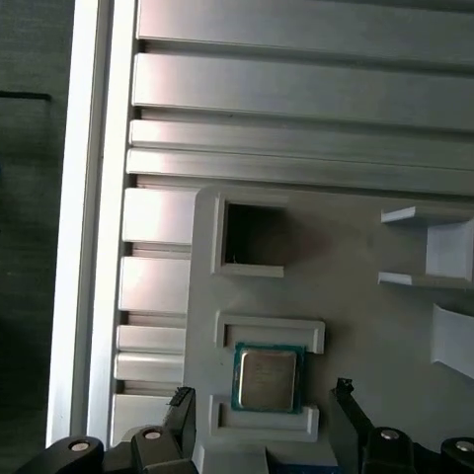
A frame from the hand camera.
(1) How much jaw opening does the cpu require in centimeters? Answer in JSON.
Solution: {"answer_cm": 3.6}
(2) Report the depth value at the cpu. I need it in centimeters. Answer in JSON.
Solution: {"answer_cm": 20.6}
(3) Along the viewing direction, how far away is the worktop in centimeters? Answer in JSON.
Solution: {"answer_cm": 23.0}
